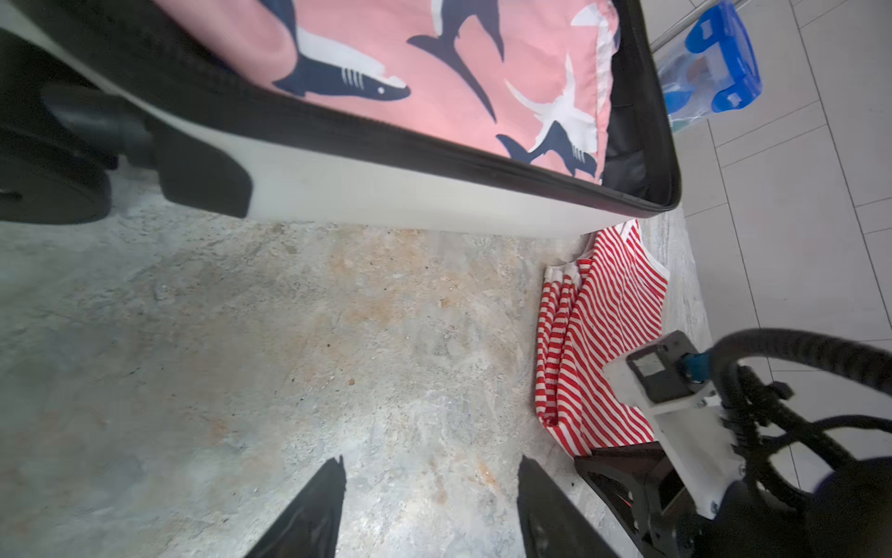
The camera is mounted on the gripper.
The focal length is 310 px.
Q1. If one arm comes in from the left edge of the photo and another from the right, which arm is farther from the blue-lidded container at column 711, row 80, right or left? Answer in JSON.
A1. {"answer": "left"}

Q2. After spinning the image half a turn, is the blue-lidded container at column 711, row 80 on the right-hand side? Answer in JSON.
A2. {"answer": "no"}

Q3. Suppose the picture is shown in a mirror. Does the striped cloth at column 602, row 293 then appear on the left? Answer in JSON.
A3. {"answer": "yes"}

